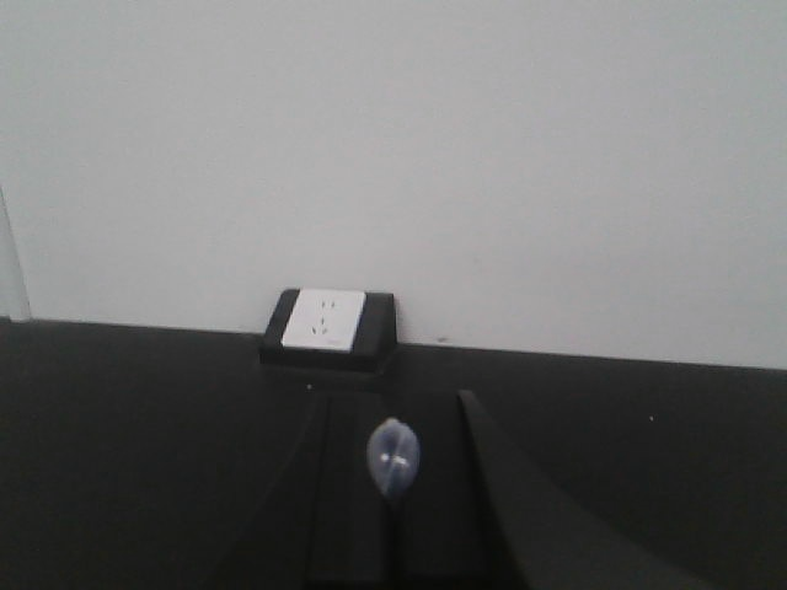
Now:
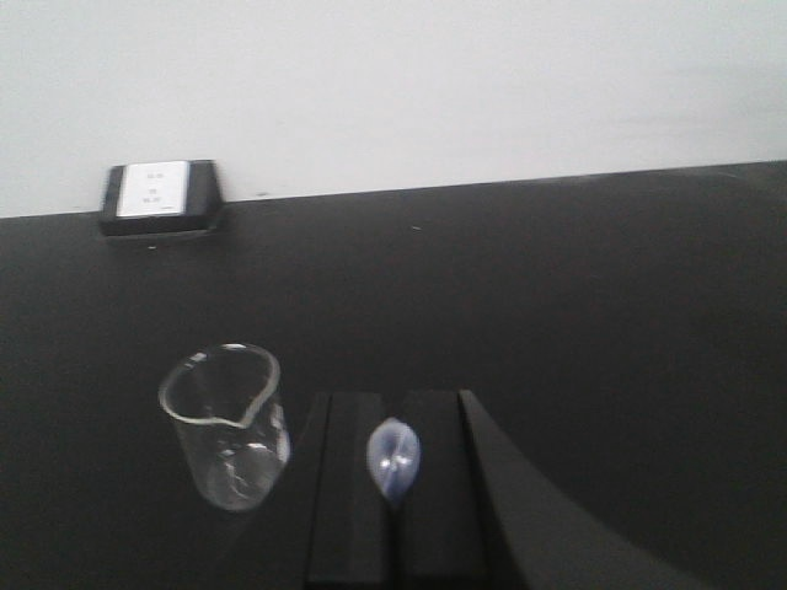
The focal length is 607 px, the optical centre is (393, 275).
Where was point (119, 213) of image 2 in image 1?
[284, 340]
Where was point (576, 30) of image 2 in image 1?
out of view
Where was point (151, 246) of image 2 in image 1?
[309, 385]
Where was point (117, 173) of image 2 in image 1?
[289, 297]
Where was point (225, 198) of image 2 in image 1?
[400, 339]
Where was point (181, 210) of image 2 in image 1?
[349, 347]
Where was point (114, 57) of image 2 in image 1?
[312, 175]
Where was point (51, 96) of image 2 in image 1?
[241, 209]
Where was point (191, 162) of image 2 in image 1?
[367, 294]
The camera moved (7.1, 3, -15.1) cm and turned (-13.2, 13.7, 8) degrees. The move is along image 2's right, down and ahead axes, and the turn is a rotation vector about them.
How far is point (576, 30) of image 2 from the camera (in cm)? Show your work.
In image 1: out of view, so can't triangulate
Depth by eye: about 77.8 cm
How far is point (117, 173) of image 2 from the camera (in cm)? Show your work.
In image 1: (289, 297)
Lens distortion: small
Corrected for the turn = (289, 297) rotated by (13.2, -13.7, -8) degrees = (121, 178)
Parallax in y = 178 - 173 = 5 px, too small to triangulate
Depth by eye: about 85.0 cm
